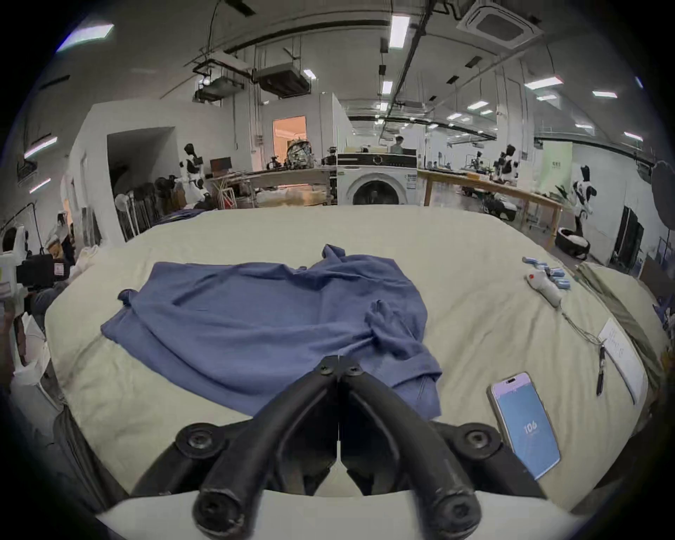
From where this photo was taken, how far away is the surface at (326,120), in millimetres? Measured from the camera, the surface at (326,120) is 5017mm away.
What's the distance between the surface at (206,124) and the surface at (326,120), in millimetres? A string stretched from the surface at (206,124) to the surface at (326,120) would measure 3580mm.
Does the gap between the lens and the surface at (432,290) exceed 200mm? yes
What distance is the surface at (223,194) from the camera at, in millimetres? The distance from the camera to the surface at (223,194) is 3852mm.
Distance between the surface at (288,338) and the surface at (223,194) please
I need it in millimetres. The distance separating the surface at (288,338) and the surface at (223,194) is roughly 4737mm.
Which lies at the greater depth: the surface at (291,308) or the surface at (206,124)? Depth comparison of the surface at (291,308) and the surface at (206,124): the farther is the surface at (206,124).
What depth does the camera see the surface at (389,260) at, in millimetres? Along the camera's viewing axis, the surface at (389,260) is 418mm out.
